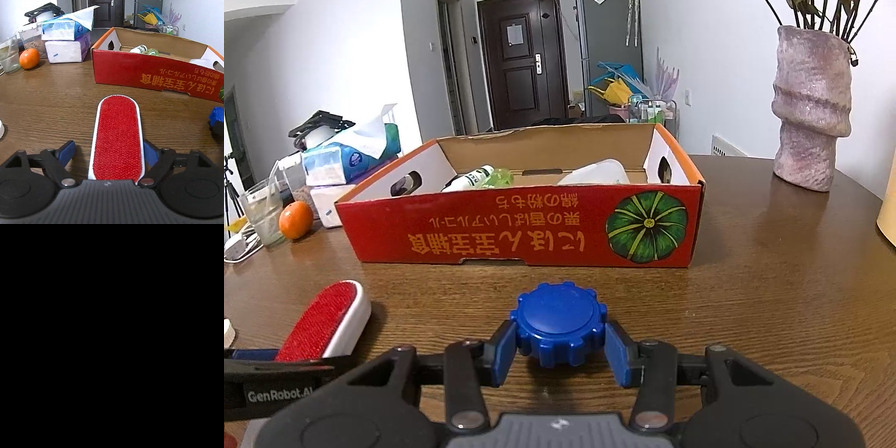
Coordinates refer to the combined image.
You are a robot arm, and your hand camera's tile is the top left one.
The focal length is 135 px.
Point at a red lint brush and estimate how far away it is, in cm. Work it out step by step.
Pixel: (118, 139)
Edges: (93, 135), (143, 141)
Size in the image = √((143 - 93)² + (141 - 135)²) = 50 px
True size ≈ 5.3 cm
Distance from the camera = focal length · true size / size in the image = 135 · 5.3 / 50 = 14.3 cm
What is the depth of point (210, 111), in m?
0.20
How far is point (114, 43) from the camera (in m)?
0.34
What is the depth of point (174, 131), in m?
0.17
